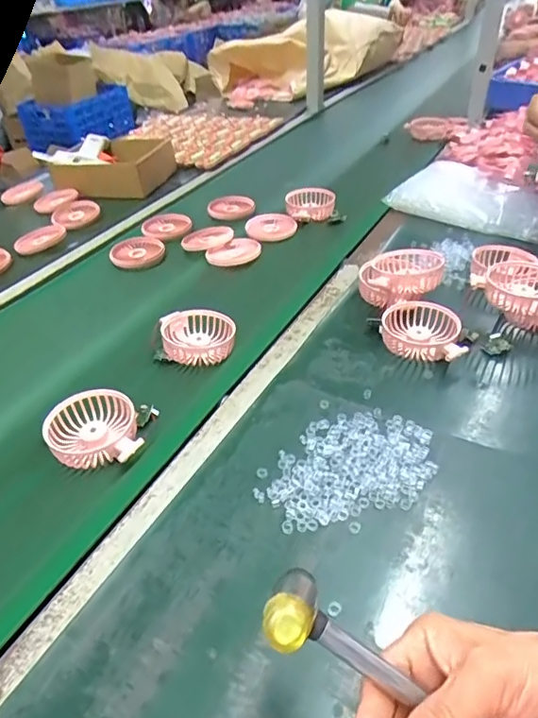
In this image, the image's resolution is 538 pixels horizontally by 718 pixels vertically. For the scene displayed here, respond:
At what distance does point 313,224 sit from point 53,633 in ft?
2.365

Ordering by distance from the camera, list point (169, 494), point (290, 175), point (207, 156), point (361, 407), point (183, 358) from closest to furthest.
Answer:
point (169, 494)
point (361, 407)
point (183, 358)
point (207, 156)
point (290, 175)

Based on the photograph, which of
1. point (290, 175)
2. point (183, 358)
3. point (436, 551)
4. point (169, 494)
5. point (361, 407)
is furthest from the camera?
point (290, 175)

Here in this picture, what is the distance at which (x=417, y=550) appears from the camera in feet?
1.398

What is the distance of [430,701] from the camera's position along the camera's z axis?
0.248 m

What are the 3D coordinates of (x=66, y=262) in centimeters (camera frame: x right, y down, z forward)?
(-34.0, -16.2, 88.3)

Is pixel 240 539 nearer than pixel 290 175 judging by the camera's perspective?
Yes

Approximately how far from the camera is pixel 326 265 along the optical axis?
0.969m

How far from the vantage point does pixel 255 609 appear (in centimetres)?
39.3

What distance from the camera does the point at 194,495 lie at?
468 millimetres

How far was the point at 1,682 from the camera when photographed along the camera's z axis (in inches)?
14.35

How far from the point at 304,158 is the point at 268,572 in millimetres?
1392

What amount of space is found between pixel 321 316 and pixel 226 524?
13.06 inches

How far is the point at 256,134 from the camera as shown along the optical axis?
125.5cm

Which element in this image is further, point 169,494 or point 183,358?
point 183,358

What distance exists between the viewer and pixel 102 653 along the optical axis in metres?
0.370

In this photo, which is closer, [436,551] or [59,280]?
[436,551]

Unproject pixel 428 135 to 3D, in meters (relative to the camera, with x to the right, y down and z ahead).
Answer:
(0.377, -0.526, 1.242)

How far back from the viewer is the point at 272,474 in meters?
0.486

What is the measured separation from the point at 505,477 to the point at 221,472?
0.259 meters

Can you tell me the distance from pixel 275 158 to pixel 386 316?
1.025m

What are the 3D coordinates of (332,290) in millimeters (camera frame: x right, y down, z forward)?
(89, -96, 736)

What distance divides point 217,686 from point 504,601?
22.0cm
